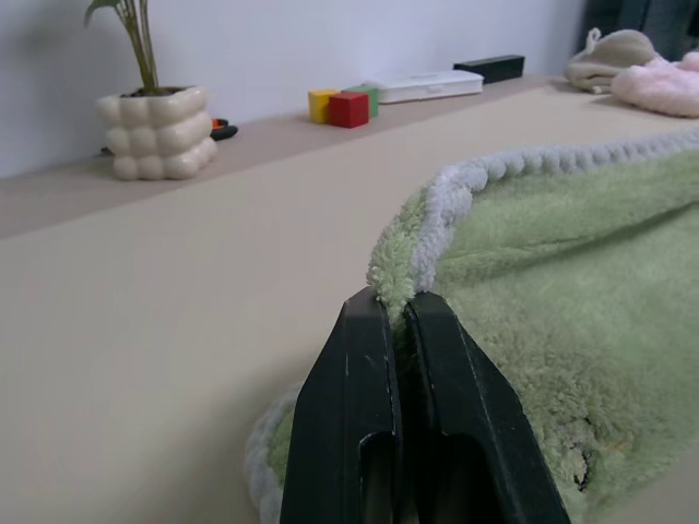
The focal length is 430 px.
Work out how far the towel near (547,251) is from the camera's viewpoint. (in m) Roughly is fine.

0.12 metres

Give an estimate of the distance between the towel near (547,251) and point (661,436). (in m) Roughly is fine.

0.05 metres

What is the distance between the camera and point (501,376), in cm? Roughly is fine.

7 centimetres

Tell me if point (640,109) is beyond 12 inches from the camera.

yes

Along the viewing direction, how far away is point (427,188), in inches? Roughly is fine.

4 inches

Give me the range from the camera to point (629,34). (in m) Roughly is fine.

0.74 metres

